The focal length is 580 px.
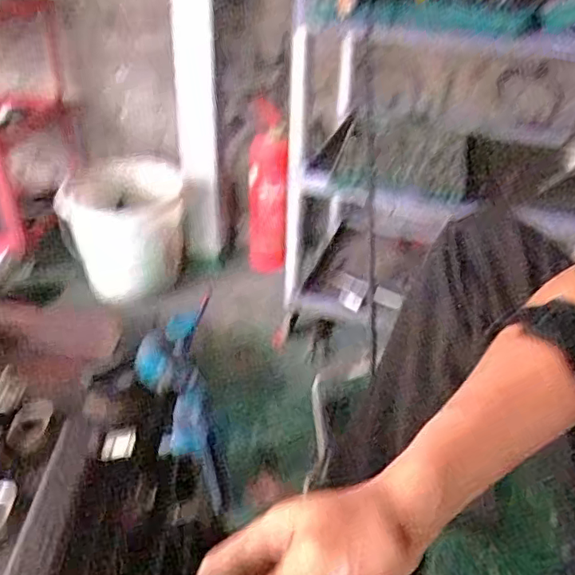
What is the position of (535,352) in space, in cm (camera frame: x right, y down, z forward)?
(15.6, 4.1, 37.6)

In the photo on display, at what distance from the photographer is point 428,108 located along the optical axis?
170.2 cm

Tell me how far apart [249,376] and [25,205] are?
3.952ft

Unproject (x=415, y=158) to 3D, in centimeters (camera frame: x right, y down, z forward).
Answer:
(30.4, -30.7, 137.8)

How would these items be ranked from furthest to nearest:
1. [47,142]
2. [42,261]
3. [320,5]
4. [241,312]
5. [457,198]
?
[47,142]
[241,312]
[42,261]
[457,198]
[320,5]

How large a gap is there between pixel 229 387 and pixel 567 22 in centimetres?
102.4

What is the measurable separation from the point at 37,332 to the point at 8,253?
36.2 cm

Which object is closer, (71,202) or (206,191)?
(71,202)

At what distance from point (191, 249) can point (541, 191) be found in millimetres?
1057

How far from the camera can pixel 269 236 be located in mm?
1837

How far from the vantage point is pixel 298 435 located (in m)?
1.304

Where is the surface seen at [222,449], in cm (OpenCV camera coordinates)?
(-13.5, 33.5, 121.3)

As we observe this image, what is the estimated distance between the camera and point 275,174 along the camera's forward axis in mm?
1807

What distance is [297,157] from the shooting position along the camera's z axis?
4.412 feet

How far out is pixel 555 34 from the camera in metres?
1.071

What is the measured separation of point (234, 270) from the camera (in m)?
2.106

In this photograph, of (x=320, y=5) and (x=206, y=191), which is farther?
(x=206, y=191)

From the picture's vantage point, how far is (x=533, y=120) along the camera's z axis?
162.6cm

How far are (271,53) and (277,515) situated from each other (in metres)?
1.852

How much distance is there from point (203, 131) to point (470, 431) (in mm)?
1609

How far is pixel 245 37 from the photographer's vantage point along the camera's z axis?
187.2 cm

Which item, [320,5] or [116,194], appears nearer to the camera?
[320,5]

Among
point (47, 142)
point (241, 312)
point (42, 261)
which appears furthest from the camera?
point (47, 142)
